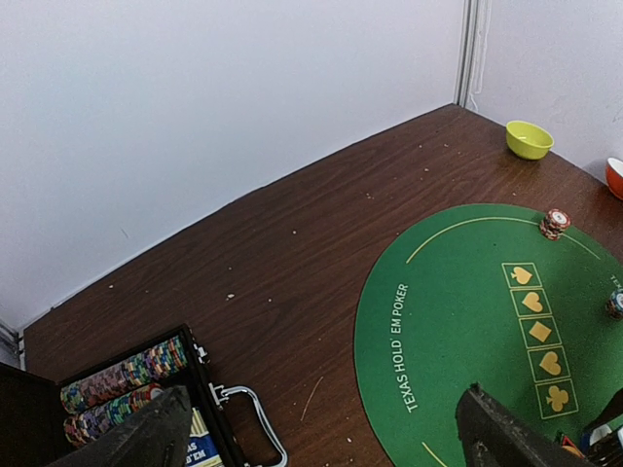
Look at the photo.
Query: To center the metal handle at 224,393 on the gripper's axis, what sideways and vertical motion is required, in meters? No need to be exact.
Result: 0.10 meters to the left and 0.19 meters down
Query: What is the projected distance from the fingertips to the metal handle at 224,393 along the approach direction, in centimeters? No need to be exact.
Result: 15 centimeters
